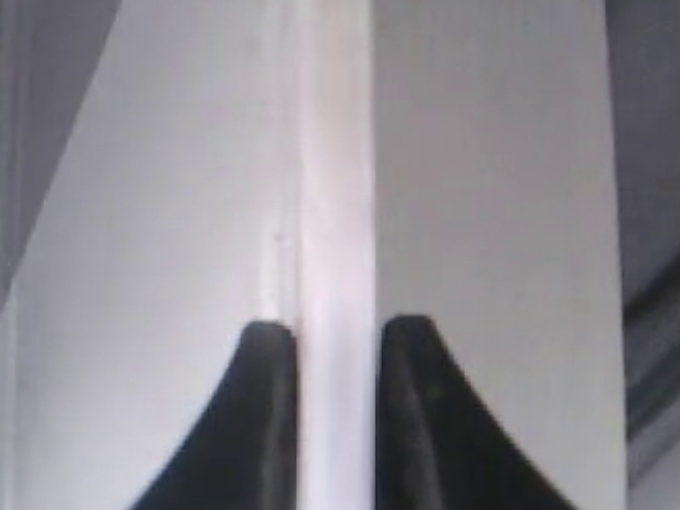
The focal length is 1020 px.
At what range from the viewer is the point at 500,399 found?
0.491 ft

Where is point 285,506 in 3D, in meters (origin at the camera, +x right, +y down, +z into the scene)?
(-0.005, 0.023, 0.098)

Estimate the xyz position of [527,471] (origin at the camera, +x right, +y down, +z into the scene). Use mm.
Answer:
(15, 18, 87)

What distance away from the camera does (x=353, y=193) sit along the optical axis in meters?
0.112

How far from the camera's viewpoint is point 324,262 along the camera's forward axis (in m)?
0.110

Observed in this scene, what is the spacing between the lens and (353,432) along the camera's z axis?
111mm

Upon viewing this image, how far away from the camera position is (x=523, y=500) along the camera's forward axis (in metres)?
0.082

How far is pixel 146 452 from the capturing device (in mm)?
163

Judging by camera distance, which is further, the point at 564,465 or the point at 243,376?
the point at 564,465

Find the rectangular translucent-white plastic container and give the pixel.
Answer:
(479, 81)

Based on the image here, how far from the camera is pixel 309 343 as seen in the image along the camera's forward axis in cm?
11.0

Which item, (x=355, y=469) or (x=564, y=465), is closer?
(x=355, y=469)

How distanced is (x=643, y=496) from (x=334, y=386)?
0.149m

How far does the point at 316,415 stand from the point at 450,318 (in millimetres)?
38

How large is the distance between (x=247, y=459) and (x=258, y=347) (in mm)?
23

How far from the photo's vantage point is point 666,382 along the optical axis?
0.762 feet

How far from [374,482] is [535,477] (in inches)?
1.15
